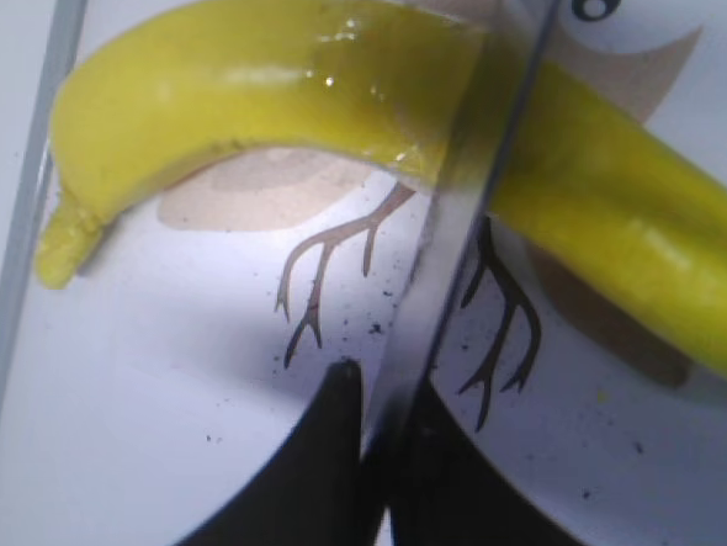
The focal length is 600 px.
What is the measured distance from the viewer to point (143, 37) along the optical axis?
12.0 cm

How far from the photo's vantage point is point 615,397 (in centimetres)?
15.3

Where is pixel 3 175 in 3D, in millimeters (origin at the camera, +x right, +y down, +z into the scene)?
(-98, -27, 166)

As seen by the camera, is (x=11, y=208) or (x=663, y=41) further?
(x=11, y=208)

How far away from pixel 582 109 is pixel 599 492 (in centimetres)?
9.9

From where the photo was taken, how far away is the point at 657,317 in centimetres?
12.1

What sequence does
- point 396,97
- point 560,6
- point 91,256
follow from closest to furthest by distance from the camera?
point 396,97, point 560,6, point 91,256

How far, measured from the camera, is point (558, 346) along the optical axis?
0.15m

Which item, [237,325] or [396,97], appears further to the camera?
[237,325]

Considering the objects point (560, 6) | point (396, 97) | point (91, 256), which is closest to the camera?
point (396, 97)

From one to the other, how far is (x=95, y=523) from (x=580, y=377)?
0.14 m

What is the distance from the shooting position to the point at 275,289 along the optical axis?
0.517ft

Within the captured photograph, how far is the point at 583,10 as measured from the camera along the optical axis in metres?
0.14

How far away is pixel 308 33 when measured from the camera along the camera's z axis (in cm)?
11.4

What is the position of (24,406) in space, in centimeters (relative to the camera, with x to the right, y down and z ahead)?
(-9.5, 3.7, 17.2)

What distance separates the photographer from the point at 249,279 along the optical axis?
158 mm

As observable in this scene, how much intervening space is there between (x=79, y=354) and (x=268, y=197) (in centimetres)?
6.9

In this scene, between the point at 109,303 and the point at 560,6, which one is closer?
the point at 560,6

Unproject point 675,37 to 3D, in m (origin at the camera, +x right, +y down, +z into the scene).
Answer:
(0.073, -0.055, 0.141)

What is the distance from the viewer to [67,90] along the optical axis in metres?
0.13

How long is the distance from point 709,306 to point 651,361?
1.46 inches

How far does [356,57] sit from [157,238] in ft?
0.25

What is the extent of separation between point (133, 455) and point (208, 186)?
7.9cm
